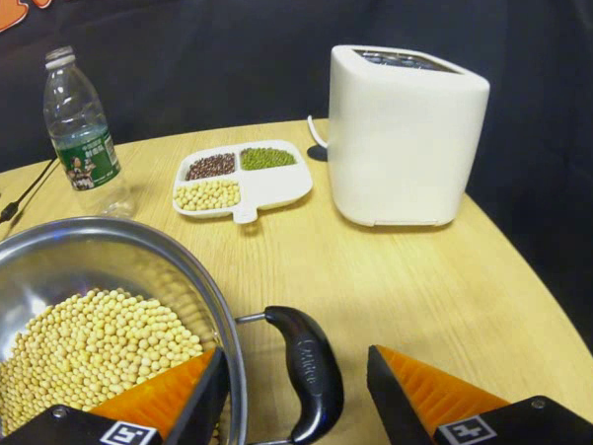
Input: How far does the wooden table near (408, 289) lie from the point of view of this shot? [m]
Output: around 0.225 metres
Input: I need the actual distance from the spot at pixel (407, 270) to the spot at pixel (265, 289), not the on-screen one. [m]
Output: around 0.113 metres
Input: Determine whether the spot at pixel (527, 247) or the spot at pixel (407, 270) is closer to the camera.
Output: the spot at pixel (407, 270)
